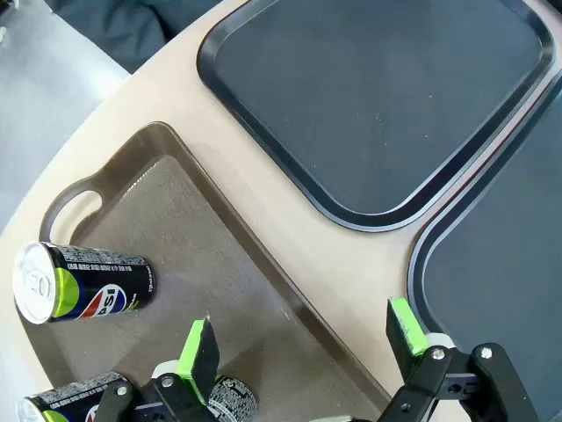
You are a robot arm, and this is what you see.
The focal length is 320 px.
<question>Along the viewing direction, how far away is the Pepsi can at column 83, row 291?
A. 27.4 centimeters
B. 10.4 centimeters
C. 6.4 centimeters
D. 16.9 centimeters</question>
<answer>D. 16.9 centimeters</answer>
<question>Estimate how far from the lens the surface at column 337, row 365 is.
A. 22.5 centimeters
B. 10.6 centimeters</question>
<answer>A. 22.5 centimeters</answer>
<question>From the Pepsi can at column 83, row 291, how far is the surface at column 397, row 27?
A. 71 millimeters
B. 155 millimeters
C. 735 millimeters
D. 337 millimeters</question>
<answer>D. 337 millimeters</answer>
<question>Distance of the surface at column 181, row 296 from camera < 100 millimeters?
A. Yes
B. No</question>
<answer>B. No</answer>
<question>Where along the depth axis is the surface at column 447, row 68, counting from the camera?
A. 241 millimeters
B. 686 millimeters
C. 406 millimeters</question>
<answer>A. 241 millimeters</answer>
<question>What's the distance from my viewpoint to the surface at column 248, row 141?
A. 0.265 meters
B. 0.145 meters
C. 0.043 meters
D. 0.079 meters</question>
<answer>A. 0.265 meters</answer>
